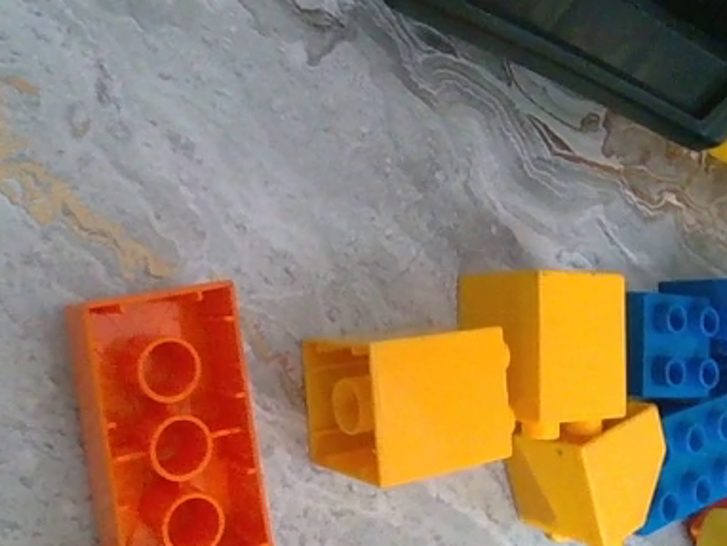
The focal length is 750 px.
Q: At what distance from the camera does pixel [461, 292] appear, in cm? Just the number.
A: 21.4
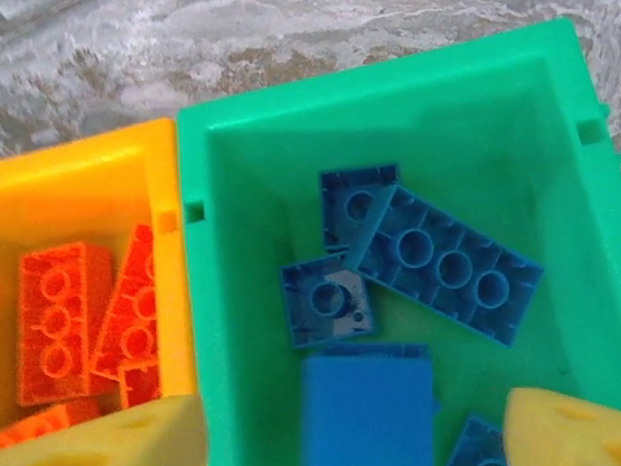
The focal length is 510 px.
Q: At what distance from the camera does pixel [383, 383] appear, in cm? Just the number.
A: 16.0
